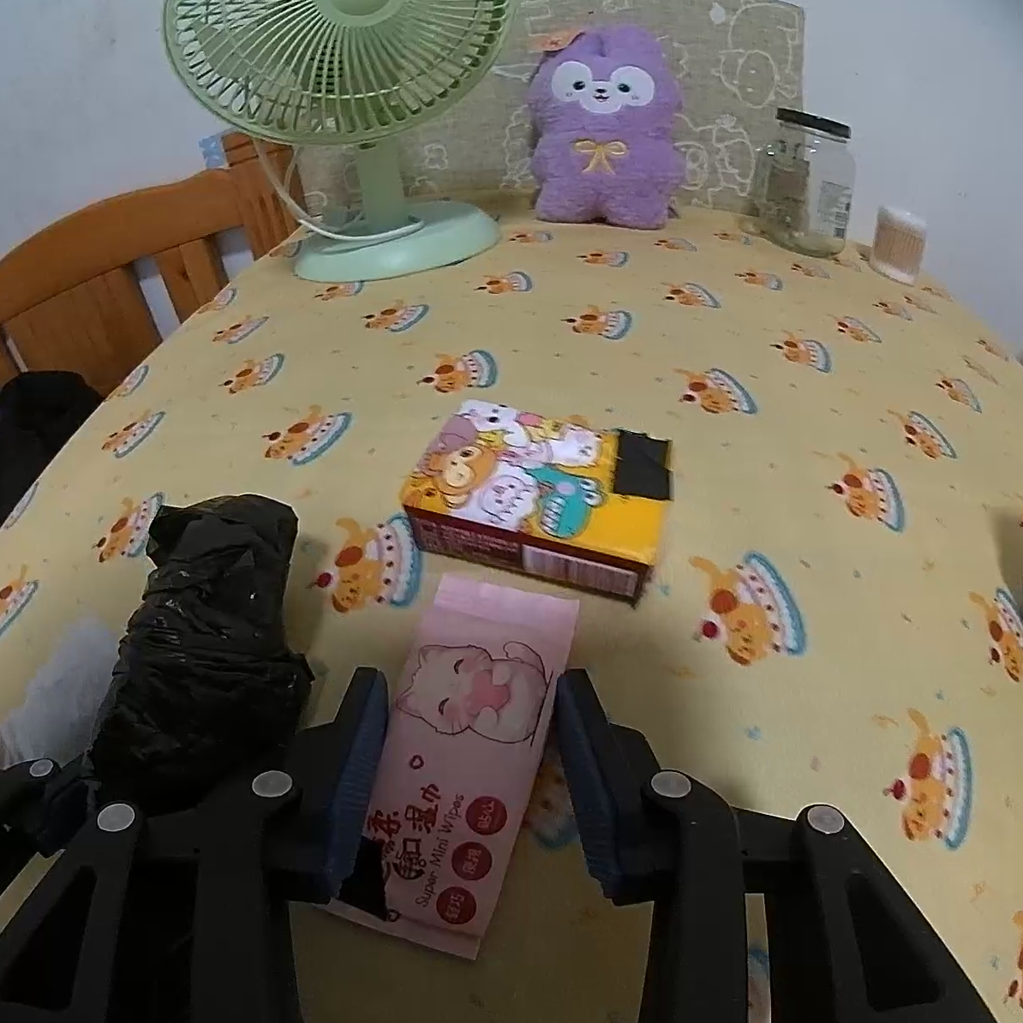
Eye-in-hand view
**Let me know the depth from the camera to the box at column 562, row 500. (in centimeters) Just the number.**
14.1

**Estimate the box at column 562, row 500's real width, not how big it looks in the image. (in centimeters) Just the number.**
7.2

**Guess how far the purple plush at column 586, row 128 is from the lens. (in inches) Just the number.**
13.1

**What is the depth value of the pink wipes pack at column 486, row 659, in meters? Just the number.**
0.127

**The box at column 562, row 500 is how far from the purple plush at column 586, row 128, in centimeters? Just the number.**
40.2

